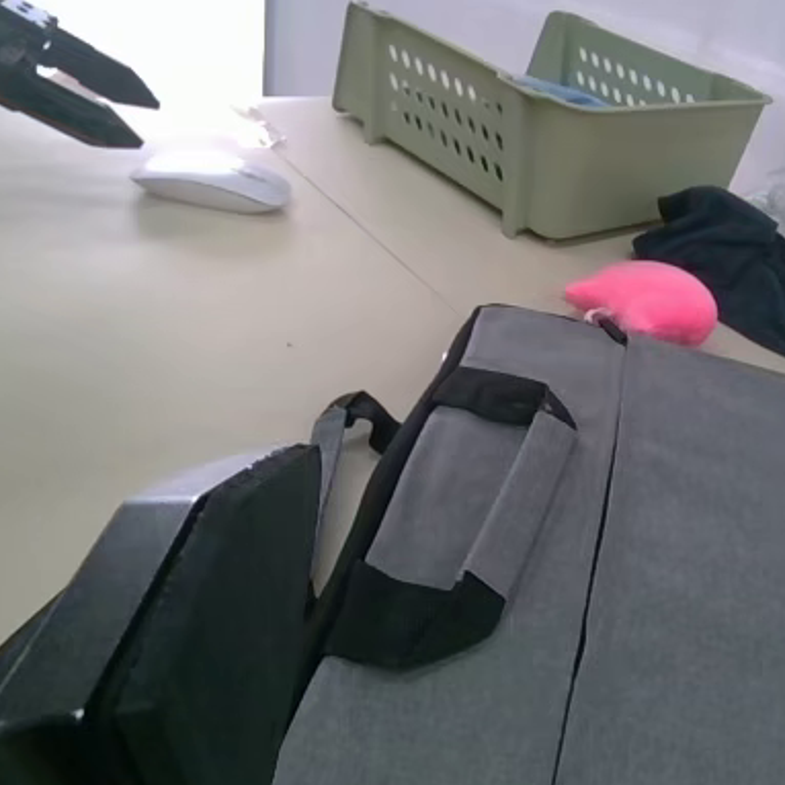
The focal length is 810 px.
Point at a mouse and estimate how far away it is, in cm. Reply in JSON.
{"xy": [210, 179], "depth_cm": 56.9}
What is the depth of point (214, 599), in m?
0.066
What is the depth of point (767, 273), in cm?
59.9
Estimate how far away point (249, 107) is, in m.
0.762
